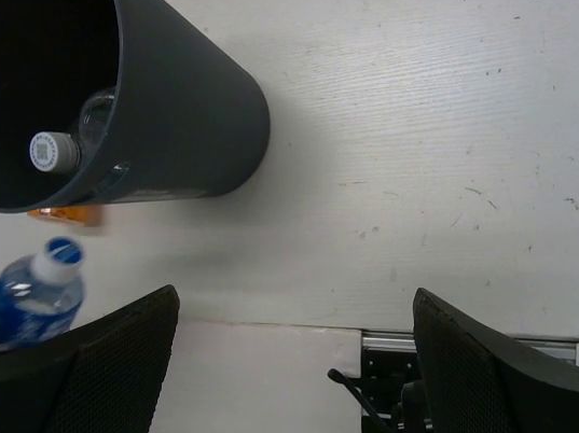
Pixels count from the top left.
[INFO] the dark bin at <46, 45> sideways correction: left 0.214 metres
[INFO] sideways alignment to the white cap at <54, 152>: left 0.185 metres
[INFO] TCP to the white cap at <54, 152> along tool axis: 0.168 metres
